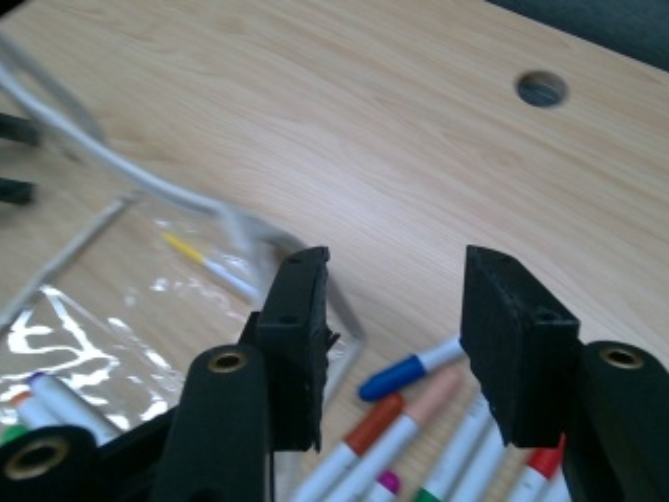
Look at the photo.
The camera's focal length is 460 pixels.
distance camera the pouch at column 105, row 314 355 mm
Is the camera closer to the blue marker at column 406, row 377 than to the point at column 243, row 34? yes
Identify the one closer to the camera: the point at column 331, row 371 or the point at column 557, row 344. the point at column 557, row 344
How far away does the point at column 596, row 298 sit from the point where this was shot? 326 mm
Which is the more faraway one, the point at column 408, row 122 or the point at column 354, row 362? the point at column 408, row 122
